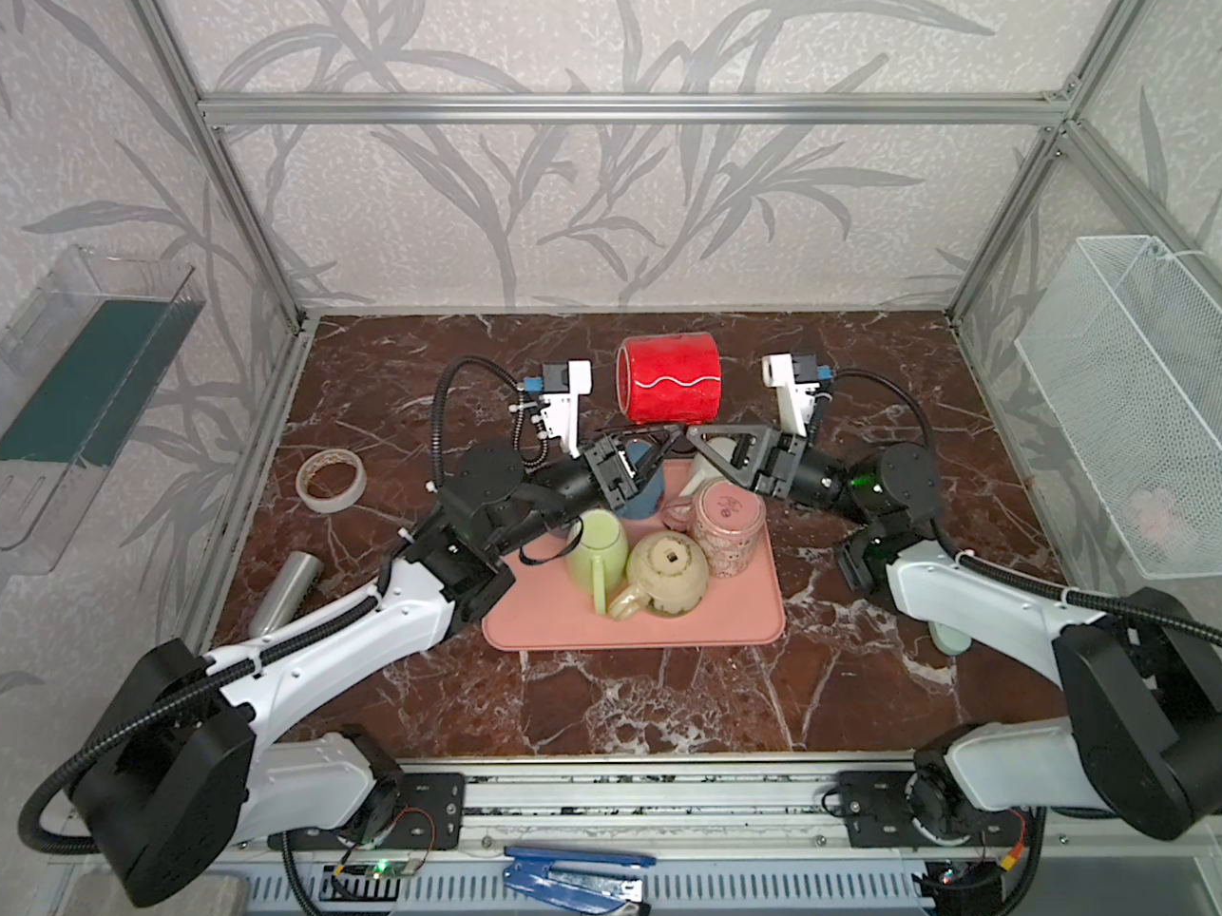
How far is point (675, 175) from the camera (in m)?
1.079
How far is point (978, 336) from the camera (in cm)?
124.8
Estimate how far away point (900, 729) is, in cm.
81.4
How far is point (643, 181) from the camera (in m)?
1.092
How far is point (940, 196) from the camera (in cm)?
111.4
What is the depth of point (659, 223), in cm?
115.0
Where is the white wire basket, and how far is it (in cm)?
(1191, 442), 65.1 cm
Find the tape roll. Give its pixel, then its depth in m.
(345, 500), 0.986 m
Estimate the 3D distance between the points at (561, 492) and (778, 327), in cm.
72.0
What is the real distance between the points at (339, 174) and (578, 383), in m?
0.643
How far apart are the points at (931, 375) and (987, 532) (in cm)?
28.4
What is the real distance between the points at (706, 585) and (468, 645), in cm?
30.5
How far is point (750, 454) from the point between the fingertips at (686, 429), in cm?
6.6
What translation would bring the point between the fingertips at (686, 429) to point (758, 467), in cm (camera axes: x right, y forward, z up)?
6.6, -2.7, -3.3
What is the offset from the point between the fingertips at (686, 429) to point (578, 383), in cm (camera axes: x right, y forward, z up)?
-10.7, -4.4, 4.7
